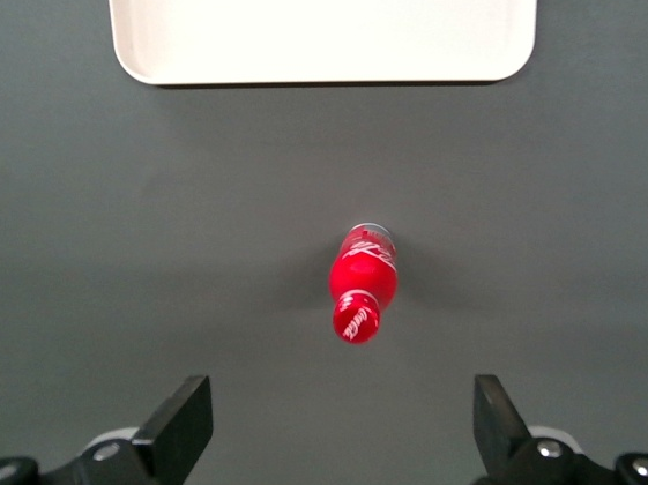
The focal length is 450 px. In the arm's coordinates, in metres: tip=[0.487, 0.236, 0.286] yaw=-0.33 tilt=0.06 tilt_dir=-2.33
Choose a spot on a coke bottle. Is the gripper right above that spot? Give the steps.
Coke bottle: at (363, 283)
Spot straight below the gripper: (359, 259)
Error right in the picture ~ 0.004 m
Error up in the picture ~ -0.011 m
Picture right, in the arm's axes = (cos(yaw), sin(yaw)) = (cos(-0.33), sin(-0.33)) = (0.946, -0.324)
Picture up, in the arm's axes = (-sin(yaw), cos(yaw)) = (0.324, 0.946)
Move = error right * picture right + error up * picture up = 0.004 * (0.946, -0.324) + (-0.011) * (0.324, 0.946) = (0.000, -0.012) m
Goal = tip + move = (0.487, 0.236) + (0.000, -0.012) = (0.487, 0.224) m
Distance to move = sqrt(0.000**2 + (-0.012)**2) = 0.012 m
Lined up (within 0.02 m)? 0.012 < 0.02, so yes
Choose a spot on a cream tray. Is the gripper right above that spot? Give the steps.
Cream tray: at (322, 16)
Spot straight below the gripper: (359, 259)
Error right in the picture ~ -0.033 m
Error up in the picture ~ 0.200 m
Picture right, in the arm's axes = (cos(yaw), sin(yaw)) = (cos(-0.33), sin(-0.33)) = (0.946, -0.324)
Picture up, in the arm's axes = (-sin(yaw), cos(yaw)) = (0.324, 0.946)
Move = error right * picture right + error up * picture up = -0.033 * (0.946, -0.324) + 0.200 * (0.324, 0.946) = (0.034, 0.200) m
Goal = tip + move = (0.487, 0.236) + (0.034, 0.200) = (0.521, 0.436) m
Distance to move = sqrt(0.034**2 + 0.200**2) = 0.203 m
Lined up (within 0.02 m)? 0.203 >= 0.02, so no
